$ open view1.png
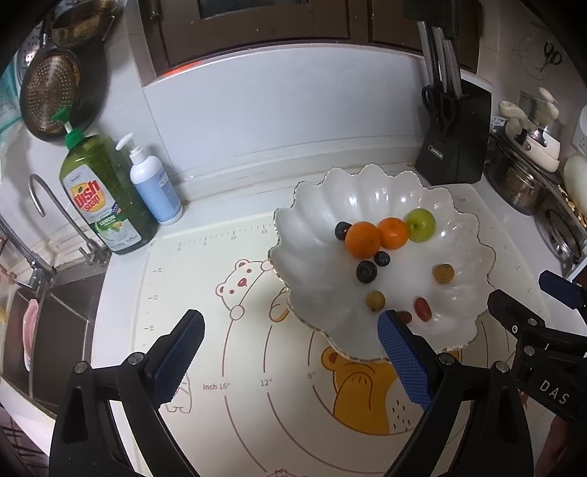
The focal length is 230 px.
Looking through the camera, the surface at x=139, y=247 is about 14 inches away.
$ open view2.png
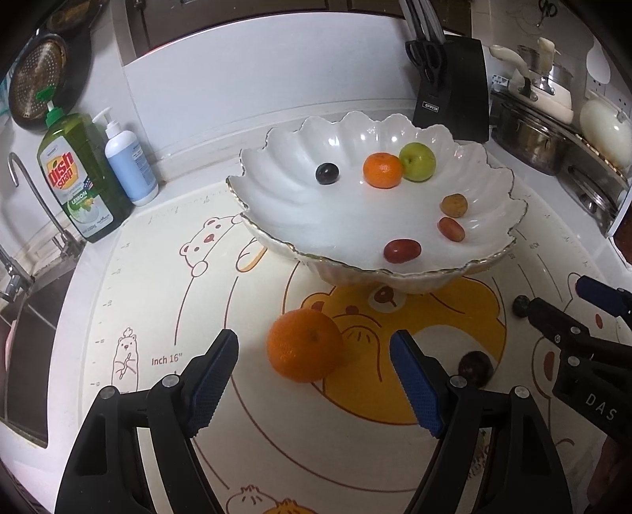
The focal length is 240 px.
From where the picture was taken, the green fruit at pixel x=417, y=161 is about 10 inches away.
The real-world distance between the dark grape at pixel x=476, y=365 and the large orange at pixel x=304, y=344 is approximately 4 inches.
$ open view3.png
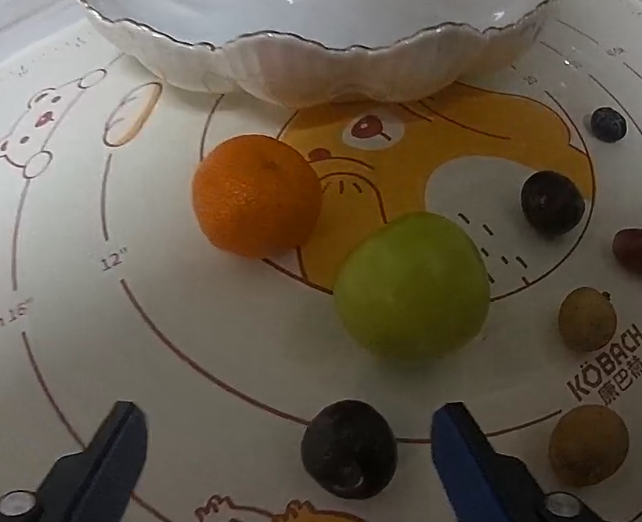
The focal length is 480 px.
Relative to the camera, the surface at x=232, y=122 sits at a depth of 9 inches.
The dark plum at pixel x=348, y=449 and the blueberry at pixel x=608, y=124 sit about 8 inches from each other.
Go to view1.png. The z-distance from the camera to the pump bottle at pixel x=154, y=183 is 12 inches.
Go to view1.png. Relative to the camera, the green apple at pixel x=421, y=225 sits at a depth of 11 inches.
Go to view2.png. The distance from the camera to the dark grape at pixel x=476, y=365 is 5 inches.
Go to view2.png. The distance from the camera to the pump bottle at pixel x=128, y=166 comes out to 11 inches.
